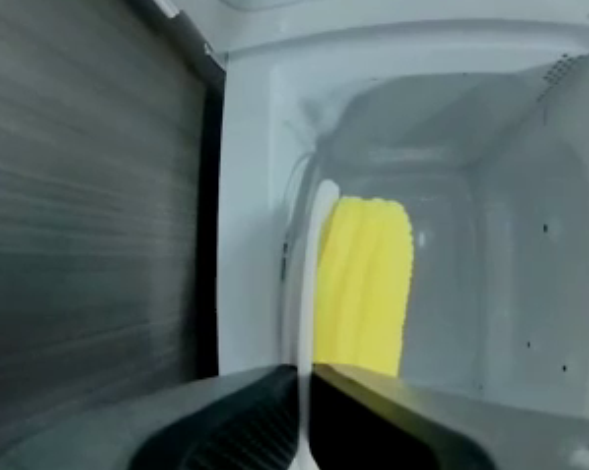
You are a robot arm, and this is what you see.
> From the viewpoint of this shot, is the point at (64,317) under 7 cm away?
No
> Need depth of the yellow corn @ (367,286) from the camera. A rough figure will do.
14 cm
> Would you say the point at (461,323) or the point at (554,130) is farther from the camera?
The point at (461,323)
> Looking at this photo, is the point at (548,146) or the point at (103,91) farther from where the picture was taken?
The point at (548,146)
> Going by depth from the camera, is the point at (225,148) the nearer one relative to the point at (552,370)?
Yes
> what's the real distance the point at (554,130) to the yellow corn @ (367,286)
A rough figure will do.
17 cm
